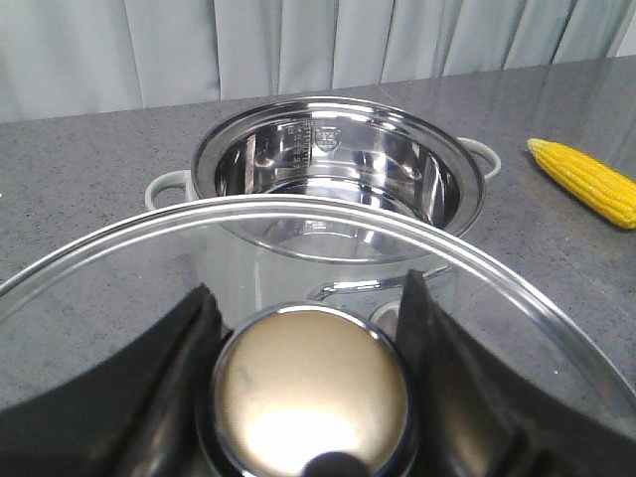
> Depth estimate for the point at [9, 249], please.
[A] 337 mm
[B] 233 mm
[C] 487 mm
C
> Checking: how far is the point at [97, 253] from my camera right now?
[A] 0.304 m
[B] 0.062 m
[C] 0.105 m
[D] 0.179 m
D
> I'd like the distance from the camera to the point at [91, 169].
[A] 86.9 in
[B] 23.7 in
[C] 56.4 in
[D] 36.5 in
B
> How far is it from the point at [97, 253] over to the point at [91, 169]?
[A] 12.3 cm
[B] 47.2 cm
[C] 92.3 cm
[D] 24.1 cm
B
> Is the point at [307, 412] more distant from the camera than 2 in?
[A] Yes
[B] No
A
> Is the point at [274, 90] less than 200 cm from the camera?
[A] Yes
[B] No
A
